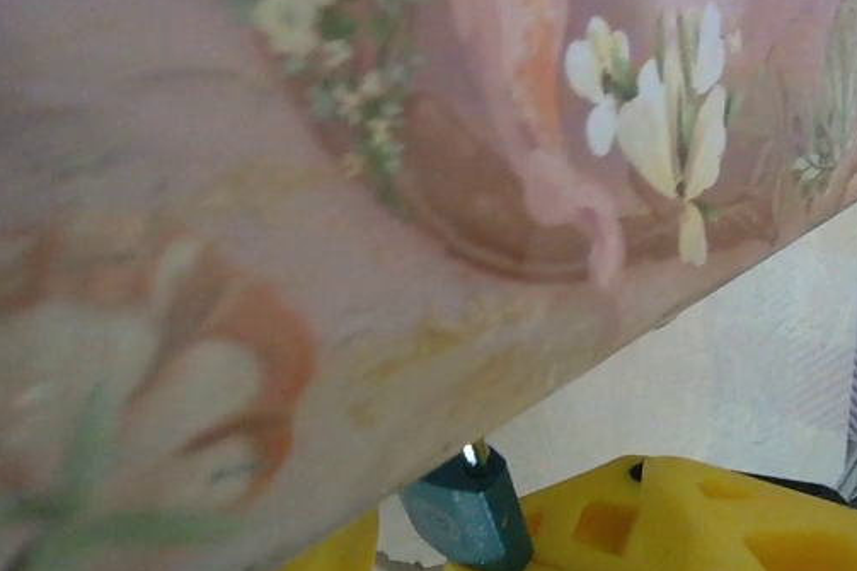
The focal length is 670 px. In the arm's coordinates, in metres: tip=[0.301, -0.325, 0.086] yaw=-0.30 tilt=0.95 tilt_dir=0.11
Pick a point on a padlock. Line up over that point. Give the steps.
Padlock: at (465, 510)
Spot straight below the gripper: (443, 468)
Offset right in the image ≈ 0.006 m
Offset up in the image ≈ -0.010 m
Image right, in the arm's axes = (cos(yaw), sin(yaw)) = (cos(-0.30), sin(-0.30)) = (0.955, -0.296)
Image up, in the arm's axes = (-sin(yaw), cos(yaw)) = (0.296, 0.955)
Move = offset right × image right + offset up × image up = 0.006 × (0.955, -0.296) + (-0.010) × (0.296, 0.955) = (0.003, -0.011) m
New position = tip + move = (0.301, -0.325) + (0.003, -0.011) = (0.304, -0.336) m
Distance to move = √(0.003² + (-0.011)²) = 0.011 m
Lined up already (within 0.02 m)? 0.011 < 0.02, so yes
